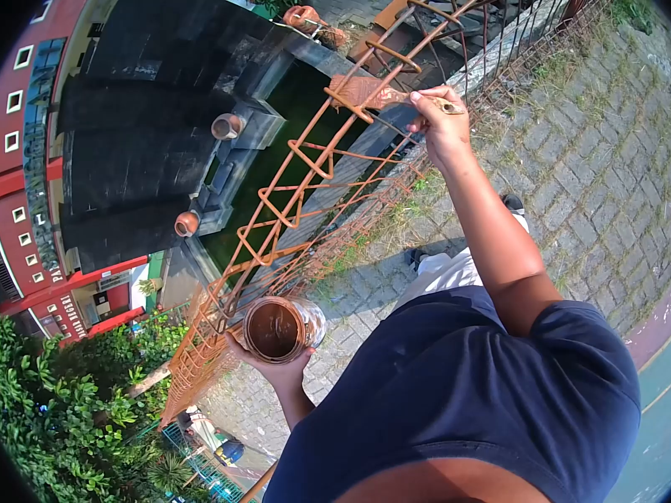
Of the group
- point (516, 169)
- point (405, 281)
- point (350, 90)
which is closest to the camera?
point (350, 90)

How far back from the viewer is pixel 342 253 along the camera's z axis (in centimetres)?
147.2

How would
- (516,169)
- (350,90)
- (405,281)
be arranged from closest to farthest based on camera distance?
(350,90)
(516,169)
(405,281)

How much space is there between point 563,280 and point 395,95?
122.4 centimetres

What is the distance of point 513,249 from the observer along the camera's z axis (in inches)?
11.32

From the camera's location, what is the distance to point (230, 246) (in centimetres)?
327.8

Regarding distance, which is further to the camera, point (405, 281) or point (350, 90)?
point (405, 281)

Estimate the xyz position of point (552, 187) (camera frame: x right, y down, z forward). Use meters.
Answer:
(0.992, -0.303, 0.848)

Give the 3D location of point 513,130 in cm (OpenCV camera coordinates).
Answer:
(81.5, -57.3, 89.2)

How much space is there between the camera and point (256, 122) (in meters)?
1.910

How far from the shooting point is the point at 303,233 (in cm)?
201.3

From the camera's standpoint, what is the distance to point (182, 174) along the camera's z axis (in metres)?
2.230

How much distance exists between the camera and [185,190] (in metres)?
2.386

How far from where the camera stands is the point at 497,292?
0.314 metres

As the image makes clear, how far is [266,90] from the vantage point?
6.981 feet

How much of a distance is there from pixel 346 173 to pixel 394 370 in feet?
5.168

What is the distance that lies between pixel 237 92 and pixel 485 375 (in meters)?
2.551

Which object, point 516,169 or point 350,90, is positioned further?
point 516,169

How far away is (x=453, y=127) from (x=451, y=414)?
32.1 centimetres

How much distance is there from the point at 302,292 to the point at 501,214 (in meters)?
1.391

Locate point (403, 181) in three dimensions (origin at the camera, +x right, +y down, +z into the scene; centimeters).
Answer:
(32.5, -33.6, 117.9)

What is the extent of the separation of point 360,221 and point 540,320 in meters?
1.155
